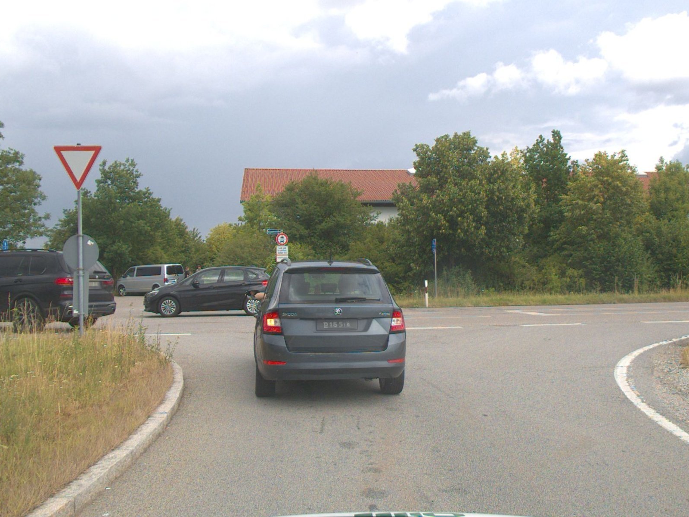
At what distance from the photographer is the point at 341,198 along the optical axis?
4115 cm

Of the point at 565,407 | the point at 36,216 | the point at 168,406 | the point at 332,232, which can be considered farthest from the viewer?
the point at 332,232

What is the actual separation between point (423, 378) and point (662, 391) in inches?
112

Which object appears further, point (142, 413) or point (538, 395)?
point (538, 395)

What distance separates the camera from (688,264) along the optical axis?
117 feet

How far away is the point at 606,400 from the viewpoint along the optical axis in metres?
7.47

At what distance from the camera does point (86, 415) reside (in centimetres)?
601

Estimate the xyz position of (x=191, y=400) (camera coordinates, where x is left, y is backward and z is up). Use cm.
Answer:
(163, -752, -144)

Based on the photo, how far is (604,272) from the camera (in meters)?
35.5

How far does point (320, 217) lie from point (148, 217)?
14246 millimetres

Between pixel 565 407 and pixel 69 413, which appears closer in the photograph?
pixel 69 413

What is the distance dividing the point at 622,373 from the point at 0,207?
102 feet

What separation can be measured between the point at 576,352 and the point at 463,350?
5.83ft

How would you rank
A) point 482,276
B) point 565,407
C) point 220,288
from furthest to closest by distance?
point 482,276
point 220,288
point 565,407

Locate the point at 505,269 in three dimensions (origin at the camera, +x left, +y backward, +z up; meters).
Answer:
(-9.24, -39.59, -0.63)

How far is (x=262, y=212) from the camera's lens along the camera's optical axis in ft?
153

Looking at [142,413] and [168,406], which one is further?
[168,406]

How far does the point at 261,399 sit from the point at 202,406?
63cm

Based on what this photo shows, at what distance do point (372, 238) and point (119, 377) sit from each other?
3445 centimetres

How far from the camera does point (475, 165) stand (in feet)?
122

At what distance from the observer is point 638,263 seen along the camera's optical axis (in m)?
35.2

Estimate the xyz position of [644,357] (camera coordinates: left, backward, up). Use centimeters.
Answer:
(-452, -1030, -143)

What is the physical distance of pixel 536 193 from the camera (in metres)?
42.9
